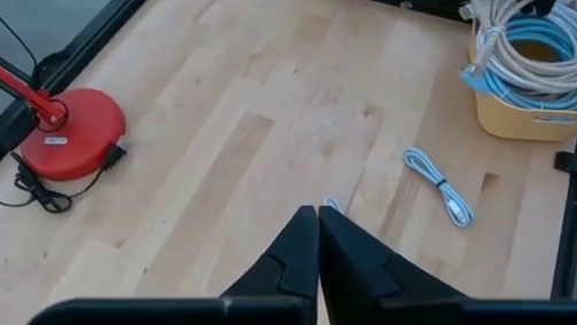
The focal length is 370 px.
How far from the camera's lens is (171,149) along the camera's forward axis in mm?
520

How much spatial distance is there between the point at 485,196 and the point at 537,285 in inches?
4.27

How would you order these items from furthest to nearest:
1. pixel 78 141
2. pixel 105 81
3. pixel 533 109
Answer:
pixel 105 81
pixel 78 141
pixel 533 109

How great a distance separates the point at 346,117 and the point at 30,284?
460 millimetres

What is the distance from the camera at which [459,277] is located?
41.7cm

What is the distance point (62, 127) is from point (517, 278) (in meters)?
0.609

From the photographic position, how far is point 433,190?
46.4cm

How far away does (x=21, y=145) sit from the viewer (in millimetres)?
508

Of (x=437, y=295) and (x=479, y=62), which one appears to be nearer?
(x=437, y=295)

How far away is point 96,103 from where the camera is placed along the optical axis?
53.5 cm

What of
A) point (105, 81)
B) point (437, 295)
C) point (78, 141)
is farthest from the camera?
point (105, 81)

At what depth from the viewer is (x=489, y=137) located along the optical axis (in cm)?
49.2

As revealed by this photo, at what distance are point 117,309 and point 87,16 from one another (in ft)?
7.441

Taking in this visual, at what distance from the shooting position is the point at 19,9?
1950mm

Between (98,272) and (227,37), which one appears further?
(227,37)

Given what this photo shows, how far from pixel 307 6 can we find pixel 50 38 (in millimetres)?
1767

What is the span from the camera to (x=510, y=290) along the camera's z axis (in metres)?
0.408

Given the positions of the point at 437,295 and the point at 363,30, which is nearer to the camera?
the point at 437,295

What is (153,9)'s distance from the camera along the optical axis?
25.93 inches

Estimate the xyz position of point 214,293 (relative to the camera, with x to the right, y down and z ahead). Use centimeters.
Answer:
(-8.6, 15.0, 42.7)

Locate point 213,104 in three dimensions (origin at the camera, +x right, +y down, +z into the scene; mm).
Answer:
(-113, -87, 550)

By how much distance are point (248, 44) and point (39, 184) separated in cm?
37.0

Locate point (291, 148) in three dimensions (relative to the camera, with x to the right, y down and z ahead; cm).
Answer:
(0.4, -2.0, 50.6)
